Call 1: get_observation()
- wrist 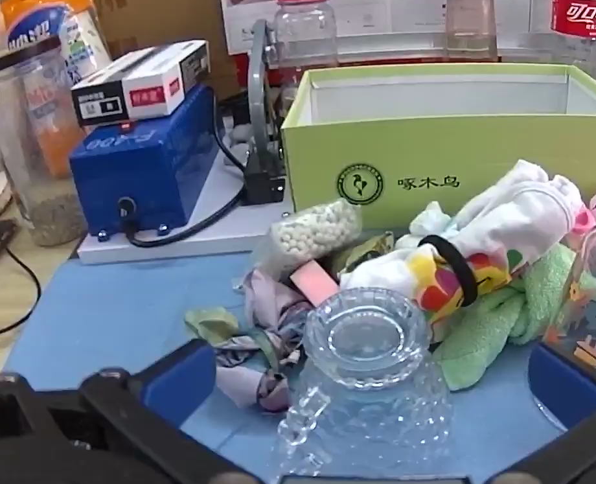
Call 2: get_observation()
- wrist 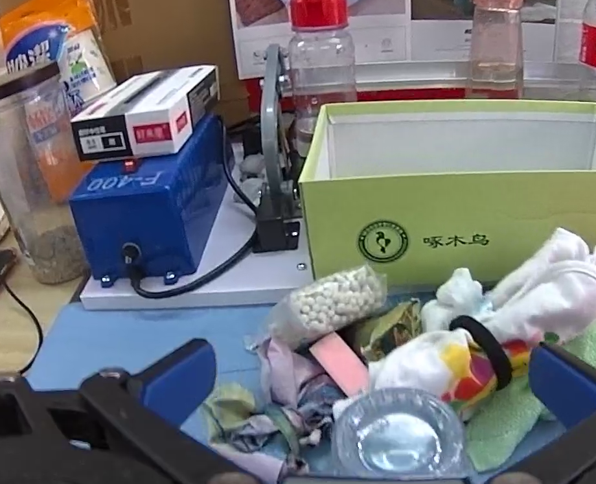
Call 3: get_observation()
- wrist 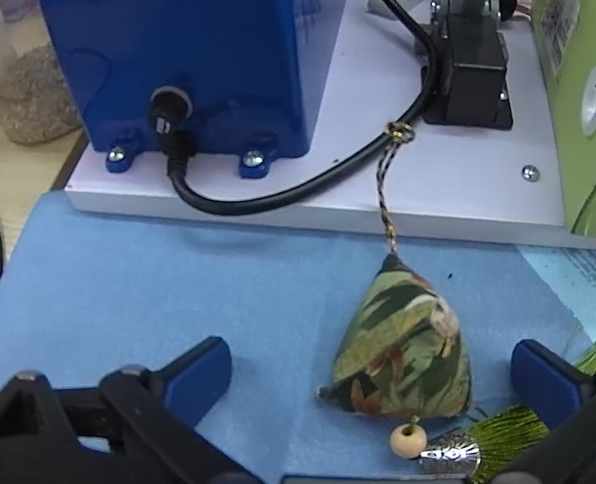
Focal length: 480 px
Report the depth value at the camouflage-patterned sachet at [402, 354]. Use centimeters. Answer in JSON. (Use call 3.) {"estimate_cm": 12}
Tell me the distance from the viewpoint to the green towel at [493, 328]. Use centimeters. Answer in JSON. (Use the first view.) {"estimate_cm": 25}
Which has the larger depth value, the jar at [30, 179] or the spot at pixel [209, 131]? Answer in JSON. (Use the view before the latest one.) {"estimate": "spot at pixel [209, 131]"}
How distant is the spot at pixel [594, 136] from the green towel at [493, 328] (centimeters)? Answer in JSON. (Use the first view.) {"estimate_cm": 17}
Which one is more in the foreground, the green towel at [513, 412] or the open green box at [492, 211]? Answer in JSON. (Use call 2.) {"estimate": "green towel"}
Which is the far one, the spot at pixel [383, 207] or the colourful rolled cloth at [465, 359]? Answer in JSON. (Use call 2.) {"estimate": "spot at pixel [383, 207]"}
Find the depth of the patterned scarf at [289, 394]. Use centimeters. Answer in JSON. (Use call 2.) {"estimate_cm": 26}
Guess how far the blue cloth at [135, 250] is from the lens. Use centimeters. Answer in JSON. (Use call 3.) {"estimate_cm": 19}
